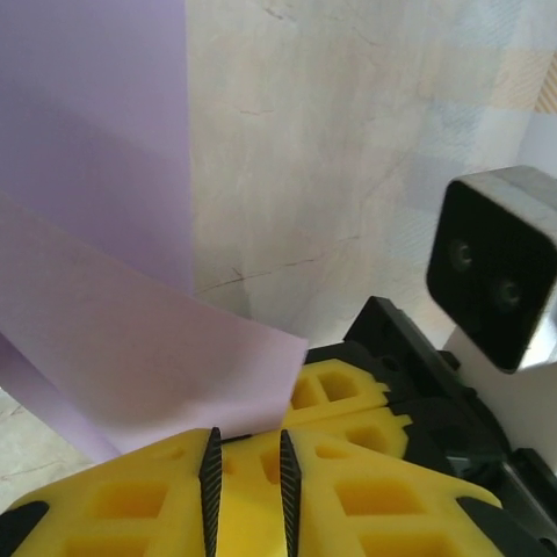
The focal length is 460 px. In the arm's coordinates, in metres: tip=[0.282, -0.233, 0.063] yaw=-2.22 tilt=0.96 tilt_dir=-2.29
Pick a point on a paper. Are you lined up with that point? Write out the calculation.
Paper: at (138, 374)
Where the gripper would land if lowered straight down: (149, 395)
Offset right in the picture ≈ -0.001 m
Offset up in the picture ≈ 0.006 m
Picture right, in the arm's axes = (cos(yaw), sin(yaw)) = (cos(-2.22), sin(-2.22)) = (-0.605, -0.797)
Picture up, in the arm's axes = (-sin(yaw), cos(yaw)) = (0.797, -0.605)
Move = offset right × picture right + offset up × picture up = -0.001 × (-0.605, -0.797) + 0.006 × (0.797, -0.605) = (0.005, -0.003) m
Goal = tip + move = (0.282, -0.233) + (0.005, -0.003) = (0.287, -0.236) m
Length of the move = √(0.005² + (-0.003)²) = 0.006 m
Lined up (within 0.02 m)? 0.006 < 0.02, so yes
